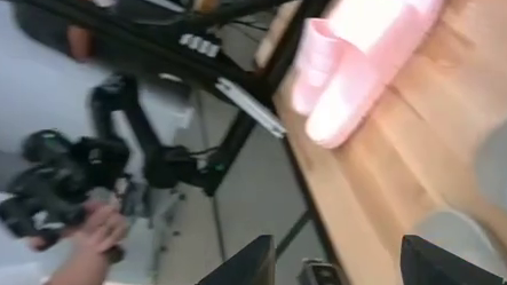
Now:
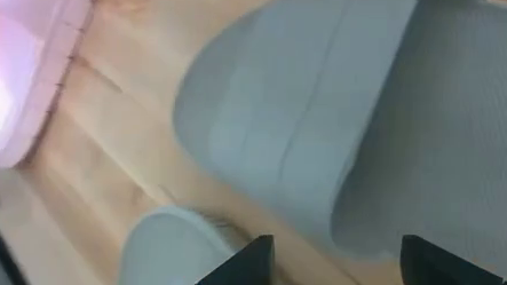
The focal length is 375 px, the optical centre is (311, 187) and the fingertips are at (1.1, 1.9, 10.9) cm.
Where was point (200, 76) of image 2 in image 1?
[506, 140]
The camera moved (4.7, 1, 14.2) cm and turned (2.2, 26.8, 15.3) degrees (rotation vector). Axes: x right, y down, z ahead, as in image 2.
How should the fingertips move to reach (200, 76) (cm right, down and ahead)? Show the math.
Same point in image 1: (506, 140)
Lens distortion: small
Corrected for the turn = (506, 140) rotated by (-2.2, -26.8, -15.3) degrees = (302, 137)
Disparity in x = 302 - 200 = 102 px
Pixels from centre = 302 - 311 = -9 px
Depth = (focal length × move right - pixels from centre × move ahead) / disparity = (375 × 4.7 - (-9) × 14.2) / 102 = (1762.5 - (-127.8)) / 102 = 1890.3 / 102 = 18.5 cm
Right of the camera = (x - centre x) × depth / focal length = (200 - 311) × 18.5 / 375 = -5.5 cm
Down from the camera = (y - centre y) × depth / focal length = (76 - 187) × 18.5 / 375 = -5.5 cm
Offset = (right, down, depth) - fingertips = (-5.5, -5.5, 18.5) - (1.1, 1.9, 10.9) = (-6.6, -7.4, 7.6) cm
Between the fingers? no
